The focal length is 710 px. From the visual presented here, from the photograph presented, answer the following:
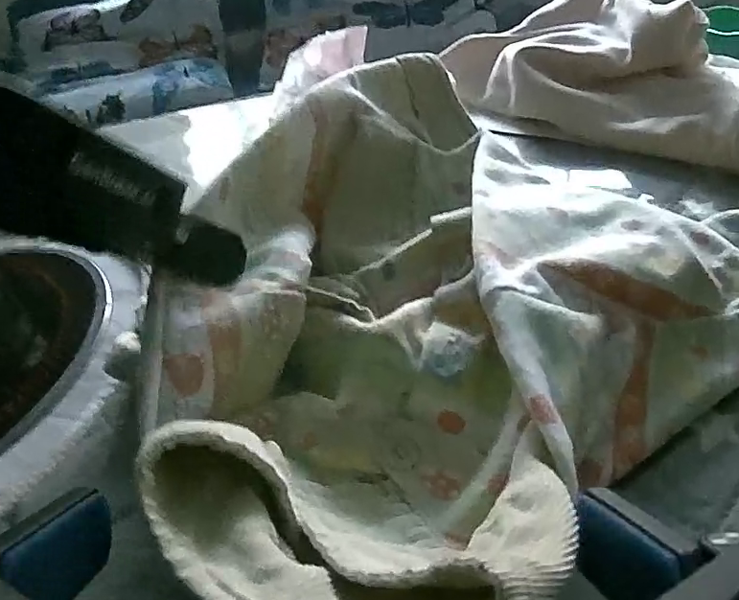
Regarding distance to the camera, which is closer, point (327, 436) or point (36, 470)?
point (327, 436)

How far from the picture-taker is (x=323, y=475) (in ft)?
0.718

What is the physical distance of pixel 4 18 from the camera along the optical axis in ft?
6.020

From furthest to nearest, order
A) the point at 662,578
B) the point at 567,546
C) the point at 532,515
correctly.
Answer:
the point at 532,515, the point at 567,546, the point at 662,578

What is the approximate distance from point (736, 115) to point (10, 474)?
41.7 centimetres

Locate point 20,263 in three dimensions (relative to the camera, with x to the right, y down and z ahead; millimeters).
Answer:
(-218, -25, 412)

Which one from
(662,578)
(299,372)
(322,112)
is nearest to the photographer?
(662,578)

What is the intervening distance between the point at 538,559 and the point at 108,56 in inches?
72.69

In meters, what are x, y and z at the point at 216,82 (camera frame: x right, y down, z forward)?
(-0.368, -0.529, 1.659)

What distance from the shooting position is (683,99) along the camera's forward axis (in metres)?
0.410

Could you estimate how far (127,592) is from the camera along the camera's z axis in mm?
203

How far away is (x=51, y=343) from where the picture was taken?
1.100 ft

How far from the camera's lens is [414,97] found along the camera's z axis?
0.394 metres

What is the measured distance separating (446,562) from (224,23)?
1.857 m

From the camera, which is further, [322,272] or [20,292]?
[20,292]

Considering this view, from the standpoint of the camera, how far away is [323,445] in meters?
0.225

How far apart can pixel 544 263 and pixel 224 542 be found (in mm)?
149

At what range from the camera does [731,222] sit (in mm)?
296

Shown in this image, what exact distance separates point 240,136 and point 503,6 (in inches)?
55.95

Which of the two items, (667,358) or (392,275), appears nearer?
(667,358)

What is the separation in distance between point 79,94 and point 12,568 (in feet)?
5.728

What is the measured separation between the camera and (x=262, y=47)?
1753mm

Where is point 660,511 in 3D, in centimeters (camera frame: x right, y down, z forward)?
(9.0, 6.4, 20.2)
